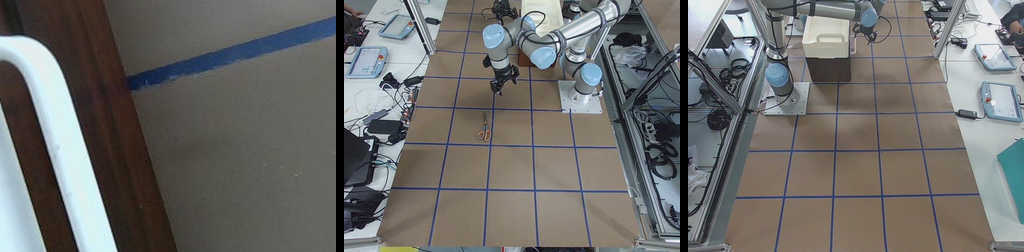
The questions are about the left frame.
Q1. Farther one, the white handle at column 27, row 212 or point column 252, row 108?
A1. Point column 252, row 108.

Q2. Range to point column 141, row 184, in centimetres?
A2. 31.4 cm.

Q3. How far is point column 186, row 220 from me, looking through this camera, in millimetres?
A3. 340 mm.

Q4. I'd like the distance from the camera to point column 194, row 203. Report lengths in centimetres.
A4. 33.7 cm.

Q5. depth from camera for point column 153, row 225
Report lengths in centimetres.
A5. 31.5 cm.

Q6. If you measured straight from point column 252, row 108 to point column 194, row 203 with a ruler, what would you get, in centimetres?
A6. 6.9 cm.

